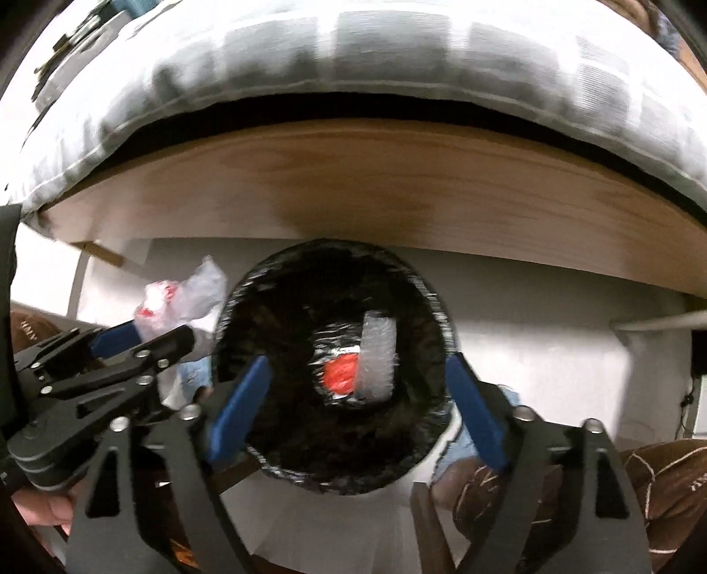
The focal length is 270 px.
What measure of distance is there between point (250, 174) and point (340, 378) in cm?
37.6

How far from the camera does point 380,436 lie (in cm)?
30.5

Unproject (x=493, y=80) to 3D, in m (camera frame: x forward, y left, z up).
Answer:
(0.075, -0.053, 0.083)

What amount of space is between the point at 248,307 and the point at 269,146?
0.704ft

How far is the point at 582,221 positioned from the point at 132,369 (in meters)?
0.321

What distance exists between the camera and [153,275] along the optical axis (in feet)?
2.075

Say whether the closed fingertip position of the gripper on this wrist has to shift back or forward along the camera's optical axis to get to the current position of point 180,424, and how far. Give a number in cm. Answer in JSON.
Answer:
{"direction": "back", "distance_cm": 6.6}

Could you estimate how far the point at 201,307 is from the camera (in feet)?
0.534

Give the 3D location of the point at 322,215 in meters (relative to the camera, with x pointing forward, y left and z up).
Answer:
(0.245, 0.035, 0.067)

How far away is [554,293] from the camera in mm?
489

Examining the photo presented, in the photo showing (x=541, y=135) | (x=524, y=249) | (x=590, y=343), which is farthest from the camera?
(x=590, y=343)

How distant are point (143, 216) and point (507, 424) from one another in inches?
16.19

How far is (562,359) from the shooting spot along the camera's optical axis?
455mm

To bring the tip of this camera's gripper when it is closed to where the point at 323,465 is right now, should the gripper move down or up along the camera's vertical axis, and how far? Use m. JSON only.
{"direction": "down", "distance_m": 0.161}

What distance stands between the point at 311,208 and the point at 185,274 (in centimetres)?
56.0

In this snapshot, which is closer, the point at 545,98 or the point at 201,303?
the point at 545,98

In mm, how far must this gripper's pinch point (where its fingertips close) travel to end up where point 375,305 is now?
261

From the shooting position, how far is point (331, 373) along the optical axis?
0.471 metres

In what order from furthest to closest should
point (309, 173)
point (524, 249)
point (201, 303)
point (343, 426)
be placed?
point (343, 426), point (524, 249), point (309, 173), point (201, 303)

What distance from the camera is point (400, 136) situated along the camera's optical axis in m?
0.140

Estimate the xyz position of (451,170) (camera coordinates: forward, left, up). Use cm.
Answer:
(16.1, -6.0, 7.7)

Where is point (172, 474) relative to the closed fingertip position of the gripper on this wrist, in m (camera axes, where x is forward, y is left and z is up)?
(-0.085, 0.049, -0.012)

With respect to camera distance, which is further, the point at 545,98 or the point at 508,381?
the point at 508,381

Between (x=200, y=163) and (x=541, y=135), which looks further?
(x=200, y=163)

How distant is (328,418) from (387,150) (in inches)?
15.16

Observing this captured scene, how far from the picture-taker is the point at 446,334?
0.260 meters

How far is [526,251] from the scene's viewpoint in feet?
0.807
